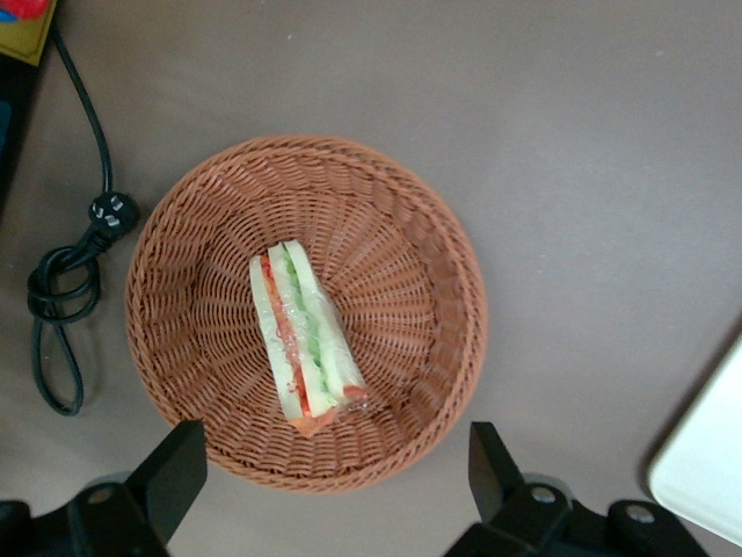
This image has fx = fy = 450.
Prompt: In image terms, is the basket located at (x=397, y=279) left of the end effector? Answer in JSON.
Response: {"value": false}

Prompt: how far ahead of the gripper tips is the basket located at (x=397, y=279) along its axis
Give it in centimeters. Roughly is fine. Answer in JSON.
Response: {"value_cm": 23}

